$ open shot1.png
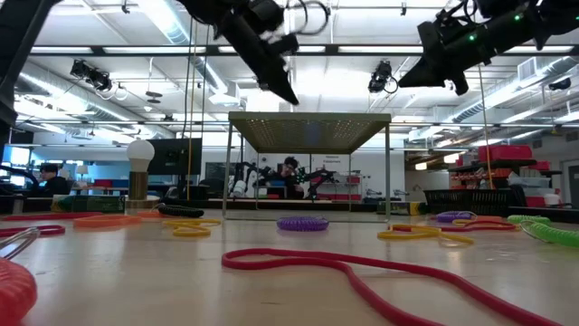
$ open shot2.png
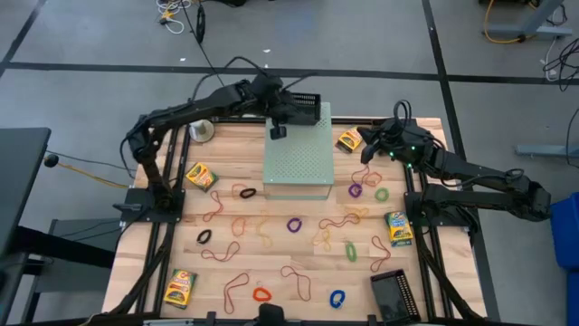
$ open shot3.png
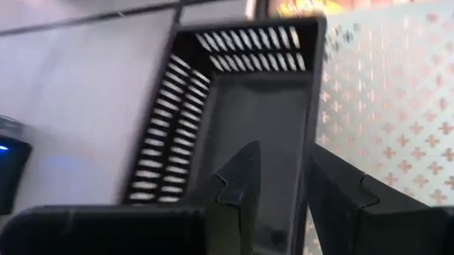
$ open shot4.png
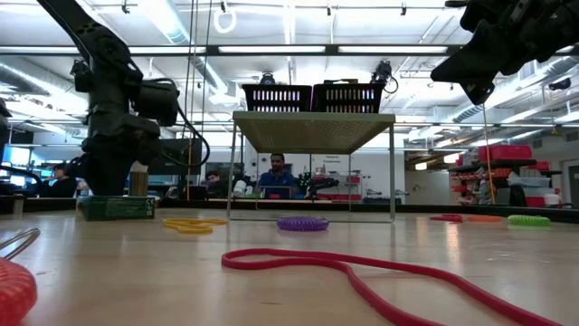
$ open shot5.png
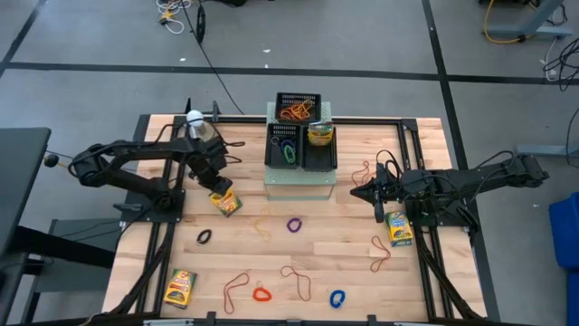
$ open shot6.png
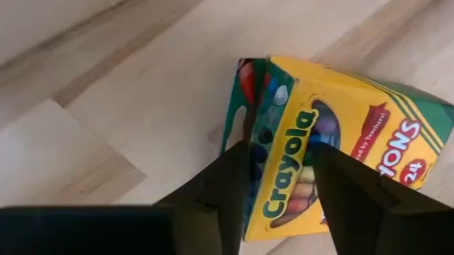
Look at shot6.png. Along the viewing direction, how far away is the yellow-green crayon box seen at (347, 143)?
4.0 inches

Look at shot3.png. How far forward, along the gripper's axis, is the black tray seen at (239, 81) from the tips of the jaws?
4.8 inches

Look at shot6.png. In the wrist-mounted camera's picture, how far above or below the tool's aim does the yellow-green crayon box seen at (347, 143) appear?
0.3 inches up

